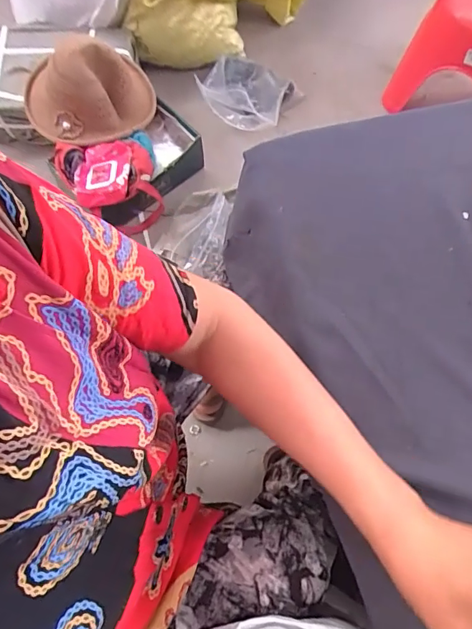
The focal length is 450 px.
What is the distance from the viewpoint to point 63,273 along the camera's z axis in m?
0.28

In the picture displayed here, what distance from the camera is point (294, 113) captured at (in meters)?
1.16

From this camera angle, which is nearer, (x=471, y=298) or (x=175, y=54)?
(x=471, y=298)

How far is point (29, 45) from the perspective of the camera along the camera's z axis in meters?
1.09

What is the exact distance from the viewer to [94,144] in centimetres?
100.3

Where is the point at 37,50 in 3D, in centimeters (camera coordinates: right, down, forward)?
(-46.6, -61.9, 106.2)

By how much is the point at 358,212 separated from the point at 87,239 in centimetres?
32.3

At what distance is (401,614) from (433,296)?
0.29 meters

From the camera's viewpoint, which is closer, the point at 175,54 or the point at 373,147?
the point at 373,147

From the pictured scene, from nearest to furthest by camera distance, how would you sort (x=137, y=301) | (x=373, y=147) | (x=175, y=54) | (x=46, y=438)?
(x=46, y=438), (x=137, y=301), (x=373, y=147), (x=175, y=54)

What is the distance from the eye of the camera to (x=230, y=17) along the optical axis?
46.13 inches

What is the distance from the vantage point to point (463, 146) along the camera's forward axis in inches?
20.49

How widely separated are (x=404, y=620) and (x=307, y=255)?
0.34 m

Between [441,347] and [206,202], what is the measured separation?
680 millimetres

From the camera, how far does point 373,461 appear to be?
0.34 m

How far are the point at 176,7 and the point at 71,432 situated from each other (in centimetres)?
115.6

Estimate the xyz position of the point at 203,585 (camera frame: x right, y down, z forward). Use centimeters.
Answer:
(-3.0, 25.6, 42.9)

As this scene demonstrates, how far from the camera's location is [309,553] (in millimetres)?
437

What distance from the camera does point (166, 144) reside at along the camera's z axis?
1.06m

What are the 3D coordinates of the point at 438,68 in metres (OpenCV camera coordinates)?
(0.466, -0.566, 1.042)

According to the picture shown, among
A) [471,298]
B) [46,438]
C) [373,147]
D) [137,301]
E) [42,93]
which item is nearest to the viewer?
[46,438]

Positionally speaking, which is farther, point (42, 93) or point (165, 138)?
point (165, 138)

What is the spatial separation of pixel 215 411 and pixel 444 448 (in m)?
0.51
